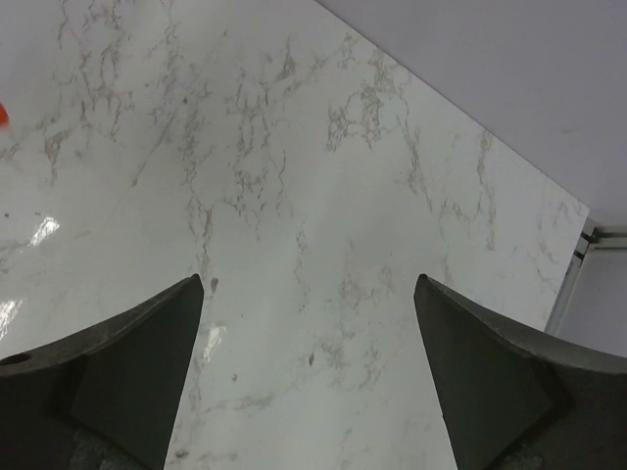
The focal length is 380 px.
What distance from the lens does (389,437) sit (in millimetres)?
427

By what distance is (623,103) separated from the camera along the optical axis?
35.1 cm

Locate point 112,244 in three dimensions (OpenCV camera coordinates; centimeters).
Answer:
(-18.3, 0.8, 34.9)

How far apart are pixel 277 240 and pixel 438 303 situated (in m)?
0.28

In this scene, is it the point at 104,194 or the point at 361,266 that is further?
the point at 361,266

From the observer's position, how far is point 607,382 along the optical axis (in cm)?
5.3

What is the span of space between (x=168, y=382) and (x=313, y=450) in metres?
0.34

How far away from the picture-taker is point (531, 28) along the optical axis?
0.33 m

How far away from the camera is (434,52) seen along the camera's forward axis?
407mm

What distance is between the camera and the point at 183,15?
373mm

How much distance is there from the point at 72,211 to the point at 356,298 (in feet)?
0.95

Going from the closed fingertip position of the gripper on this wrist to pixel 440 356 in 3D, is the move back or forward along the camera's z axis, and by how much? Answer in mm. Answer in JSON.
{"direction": "back", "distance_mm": 26}

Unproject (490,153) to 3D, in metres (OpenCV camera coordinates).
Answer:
(0.225, -0.104, 0.480)

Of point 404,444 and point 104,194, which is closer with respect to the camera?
point 104,194

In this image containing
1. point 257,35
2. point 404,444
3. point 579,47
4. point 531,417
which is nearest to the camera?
point 531,417

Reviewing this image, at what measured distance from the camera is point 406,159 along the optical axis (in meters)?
0.44

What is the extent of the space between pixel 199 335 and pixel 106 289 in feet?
0.31

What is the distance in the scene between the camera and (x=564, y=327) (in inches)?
21.39

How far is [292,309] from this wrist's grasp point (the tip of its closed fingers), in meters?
0.26

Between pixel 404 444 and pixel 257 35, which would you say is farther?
pixel 404 444

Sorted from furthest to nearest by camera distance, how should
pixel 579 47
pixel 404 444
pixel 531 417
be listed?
pixel 404 444, pixel 579 47, pixel 531 417

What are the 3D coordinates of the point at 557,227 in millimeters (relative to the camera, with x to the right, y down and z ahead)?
(331, -11, 509)

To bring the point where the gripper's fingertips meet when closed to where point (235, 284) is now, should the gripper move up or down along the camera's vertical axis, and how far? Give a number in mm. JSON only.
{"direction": "down", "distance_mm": 28}

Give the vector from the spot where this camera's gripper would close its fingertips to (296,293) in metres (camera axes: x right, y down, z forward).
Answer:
(-0.014, 0.039, 0.251)

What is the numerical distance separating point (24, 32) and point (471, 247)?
19.88 inches

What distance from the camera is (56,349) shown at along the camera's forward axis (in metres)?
0.08

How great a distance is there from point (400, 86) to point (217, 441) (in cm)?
42.9
